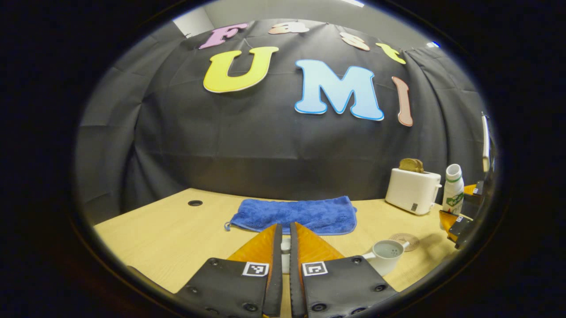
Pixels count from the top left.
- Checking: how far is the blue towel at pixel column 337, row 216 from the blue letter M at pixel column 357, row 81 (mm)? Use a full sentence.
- In the real scene, the blue towel at pixel column 337, row 216 and the blue letter M at pixel column 357, row 81 are separated by 674 millimeters, point to point.
